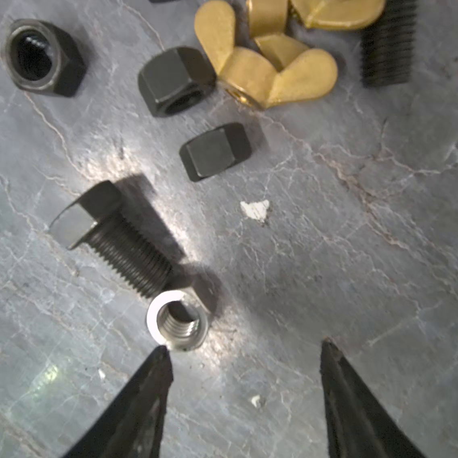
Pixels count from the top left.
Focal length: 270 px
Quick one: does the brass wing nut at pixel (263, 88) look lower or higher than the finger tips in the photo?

Higher

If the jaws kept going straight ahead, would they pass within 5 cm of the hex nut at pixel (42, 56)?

No

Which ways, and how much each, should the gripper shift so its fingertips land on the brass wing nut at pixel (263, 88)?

Right 0.3 cm, up 8.1 cm, forward 2.9 cm

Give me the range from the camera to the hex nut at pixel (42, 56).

9.9 cm

